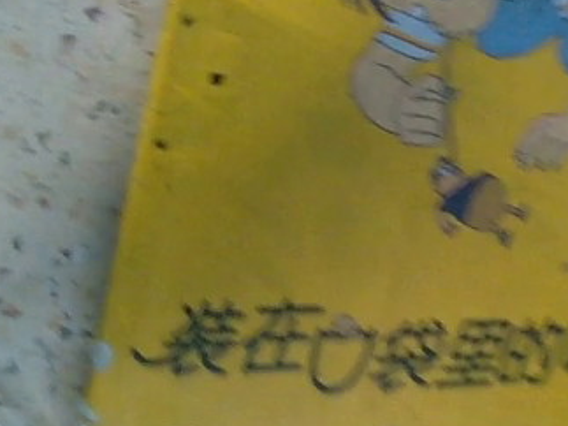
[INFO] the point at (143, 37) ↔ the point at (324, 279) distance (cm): 5.9
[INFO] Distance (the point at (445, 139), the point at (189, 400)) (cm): 7.3
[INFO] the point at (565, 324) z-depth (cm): 15.1
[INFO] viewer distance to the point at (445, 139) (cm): 13.9
